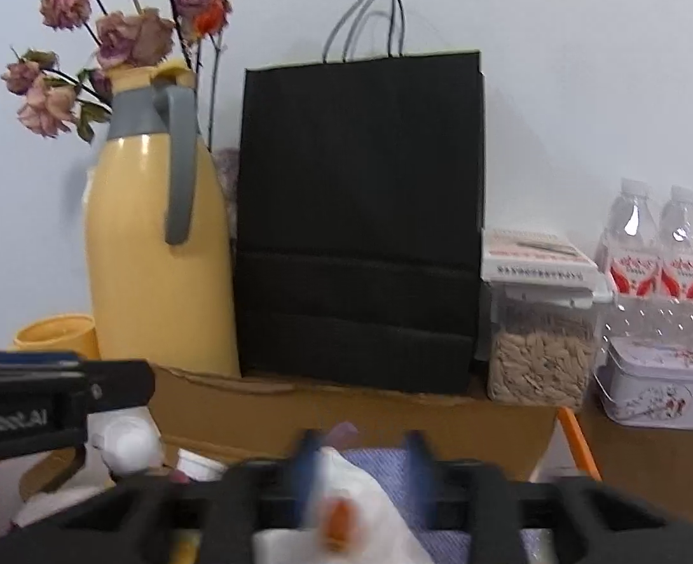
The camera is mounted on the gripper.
[INFO] farther item, the surface at (441, 30) vs the surface at (262, 65): the surface at (262, 65)
[INFO] sensor-to-surface at (618, 28) distance: 416 millimetres
[INFO] straight-line distance the surface at (444, 387) to the surface at (441, 30): 399 millimetres
[INFO] distance camera to the surface at (508, 144): 494 millimetres
[INFO] the surface at (444, 387) z distance from camera: 446 millimetres
[INFO] the surface at (291, 196) range from camera: 478 millimetres
